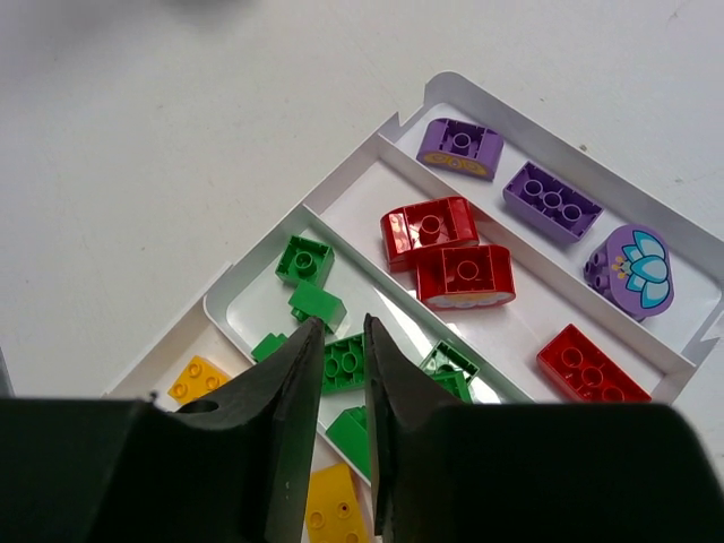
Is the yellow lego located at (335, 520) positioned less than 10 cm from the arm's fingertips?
No
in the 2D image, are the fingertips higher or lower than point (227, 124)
In the 2D image, the fingertips appear lower than point (227, 124).
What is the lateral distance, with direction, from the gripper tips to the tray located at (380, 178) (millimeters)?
20 mm to the right, roughly.
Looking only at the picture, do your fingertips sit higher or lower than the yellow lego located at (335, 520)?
In the picture, the fingertips appear higher than the yellow lego located at (335, 520).
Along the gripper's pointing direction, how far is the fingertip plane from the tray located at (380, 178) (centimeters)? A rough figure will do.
Approximately 21 cm.
